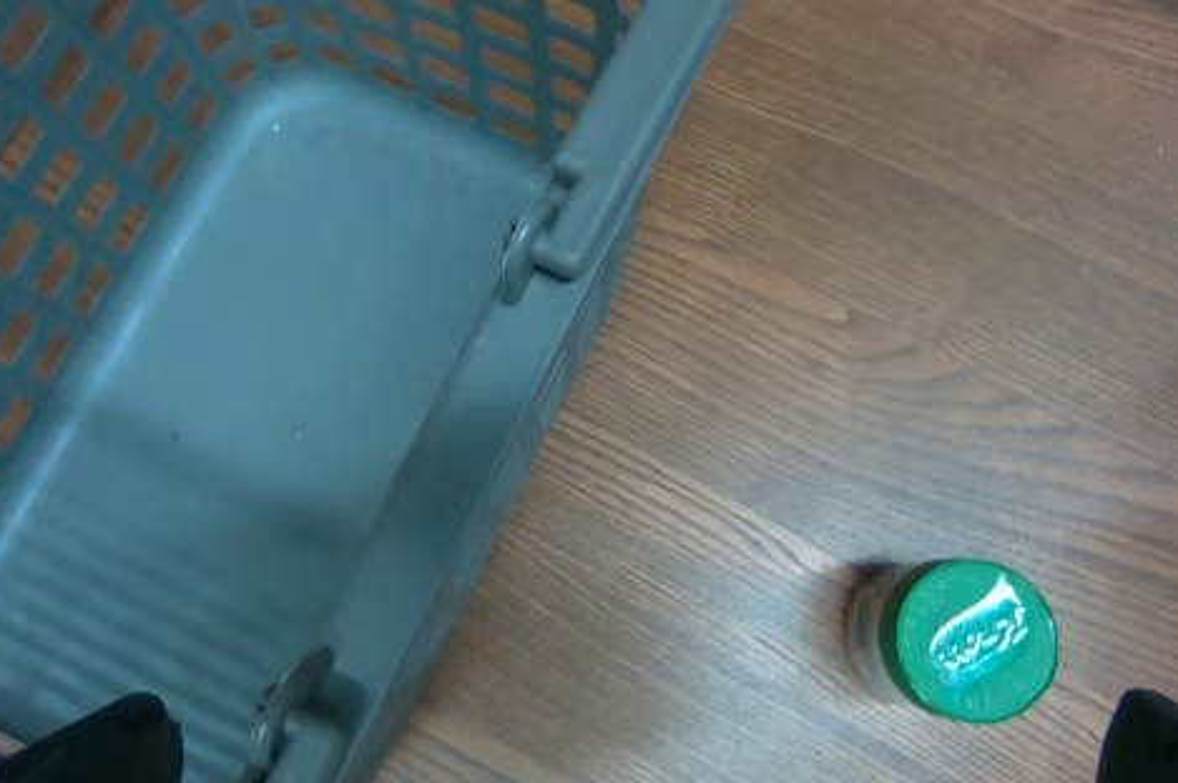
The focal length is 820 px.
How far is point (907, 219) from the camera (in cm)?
44.8
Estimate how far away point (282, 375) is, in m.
0.43
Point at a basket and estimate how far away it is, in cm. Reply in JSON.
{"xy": [217, 229], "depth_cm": 44.3}
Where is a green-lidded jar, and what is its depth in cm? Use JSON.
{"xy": [948, 623], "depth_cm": 32.6}
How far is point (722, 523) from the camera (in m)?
0.42
